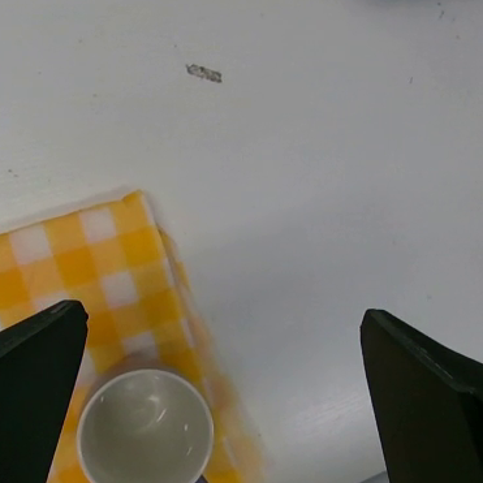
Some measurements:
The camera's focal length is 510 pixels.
how far in front of the tool tip is the cup, along the approach
1: 32 mm 2: 90 mm 3: 45 mm 4: 63 mm
4
Lateral shift needed to align the end effector with the cup?
1: right 65 mm 2: left 65 mm
2
